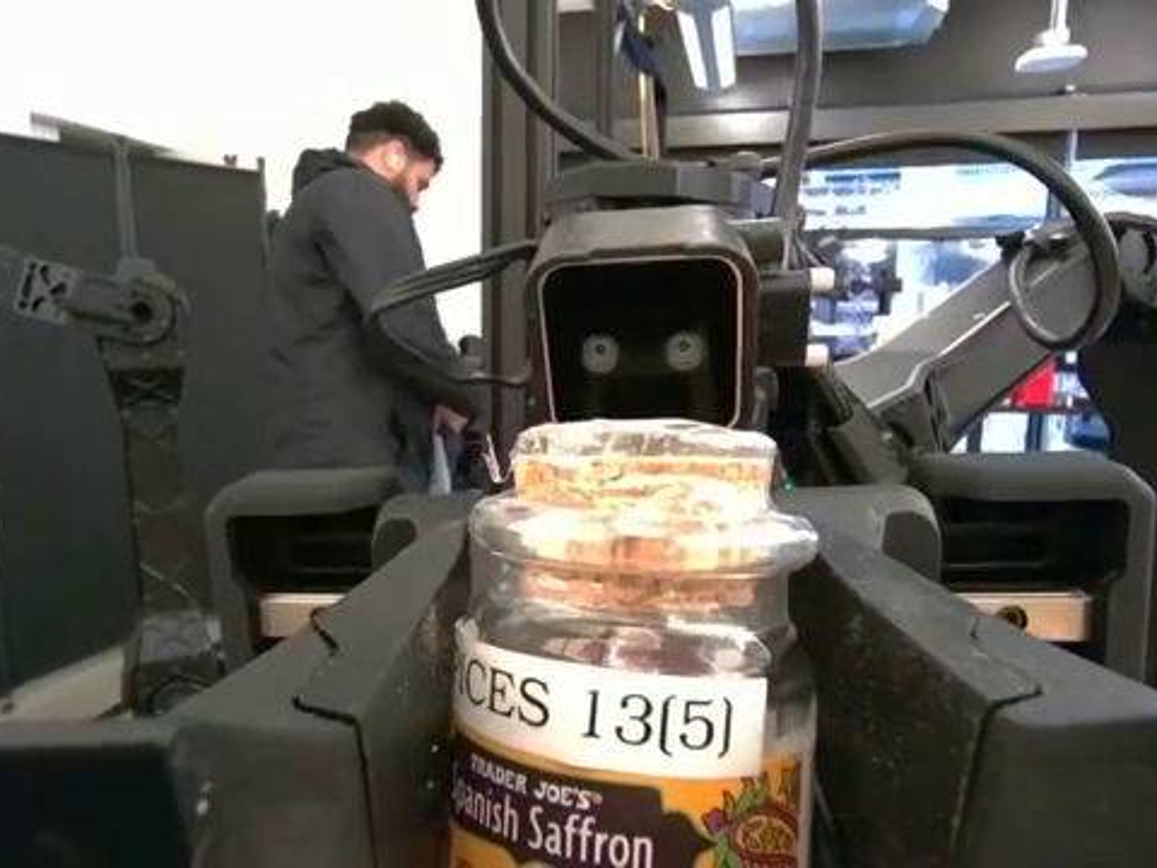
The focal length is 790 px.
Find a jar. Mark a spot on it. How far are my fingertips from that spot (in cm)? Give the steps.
Where the fingertips would meet: at (643, 568), depth ≈ 10.9 cm
Jar: at (637, 690), depth ≈ 7.2 cm
Forward = object depth − fingertip depth = 7.2 − 10.9 = -3.7 cm
Right of the fingertips ≈ -0.4 cm
Down from the fingertips ≈ 0.5 cm
Straight-line distance = √(forward² + right² + down²) = √((-3.7)² + (-0.4)² + 0.5²) = 3.8 cm
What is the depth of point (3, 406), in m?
2.420
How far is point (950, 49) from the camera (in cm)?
377.4
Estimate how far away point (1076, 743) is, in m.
0.051
